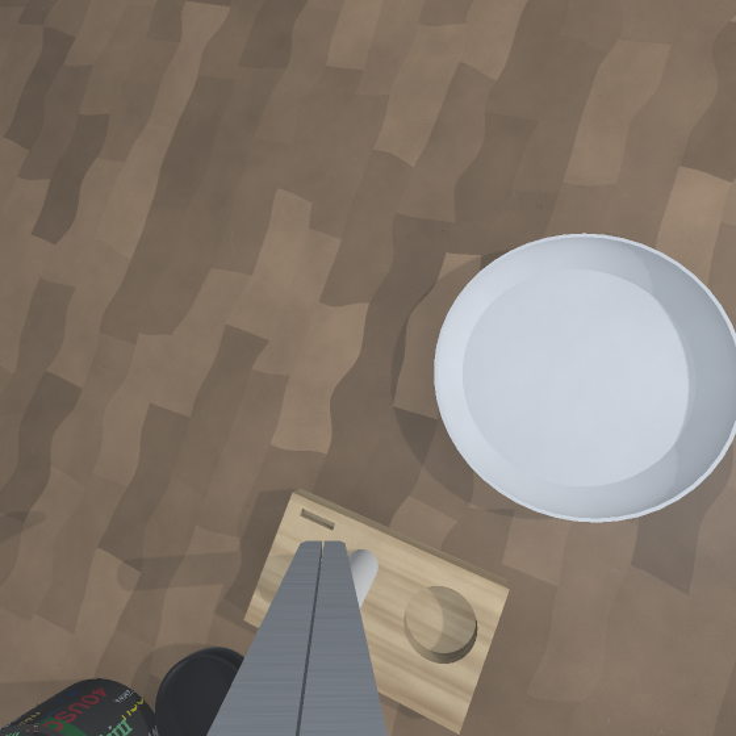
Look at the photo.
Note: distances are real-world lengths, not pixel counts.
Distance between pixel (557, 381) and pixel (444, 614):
5.4 inches
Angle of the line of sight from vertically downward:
13 deg
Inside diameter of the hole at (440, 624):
1.5 inches
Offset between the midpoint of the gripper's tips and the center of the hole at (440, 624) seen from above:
2.8 inches
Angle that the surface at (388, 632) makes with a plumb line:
90 deg
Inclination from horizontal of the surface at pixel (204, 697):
0 deg
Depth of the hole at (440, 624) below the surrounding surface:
0.4 inches
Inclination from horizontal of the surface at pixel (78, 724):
88 deg
